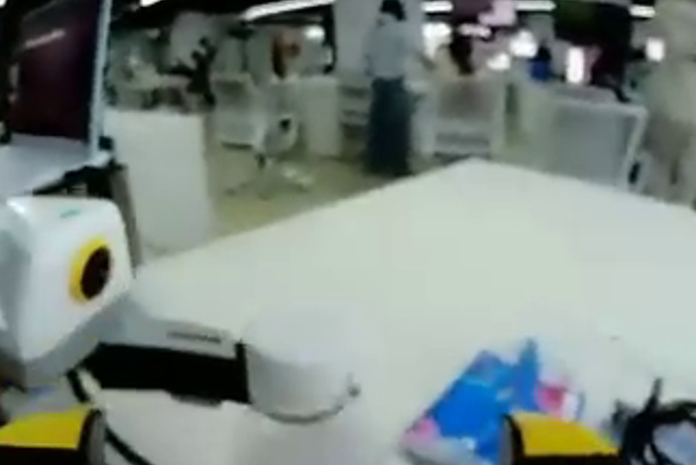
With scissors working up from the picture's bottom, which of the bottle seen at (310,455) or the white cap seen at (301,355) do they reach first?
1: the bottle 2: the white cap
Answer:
1
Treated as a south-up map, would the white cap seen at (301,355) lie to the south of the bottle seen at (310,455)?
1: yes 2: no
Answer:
1
